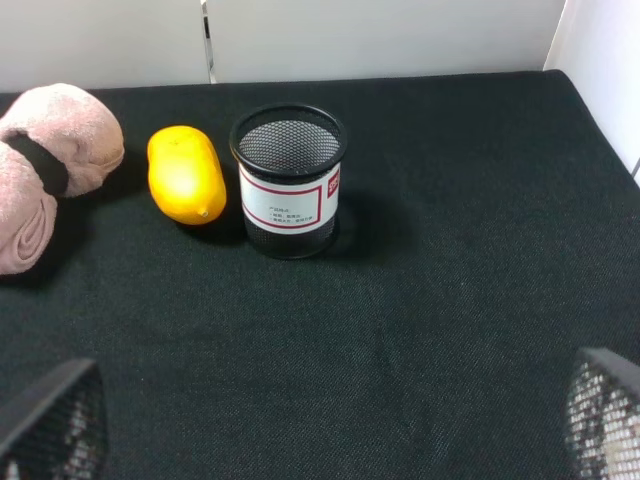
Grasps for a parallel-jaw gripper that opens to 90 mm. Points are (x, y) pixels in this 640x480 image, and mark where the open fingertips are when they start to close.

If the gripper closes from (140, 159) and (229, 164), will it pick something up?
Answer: Yes

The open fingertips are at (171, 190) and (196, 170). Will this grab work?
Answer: No

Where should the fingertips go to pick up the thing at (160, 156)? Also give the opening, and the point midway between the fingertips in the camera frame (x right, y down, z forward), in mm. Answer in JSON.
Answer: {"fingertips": [[146, 208], [223, 158]], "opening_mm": 88, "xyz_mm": [-117, -51, 527]}

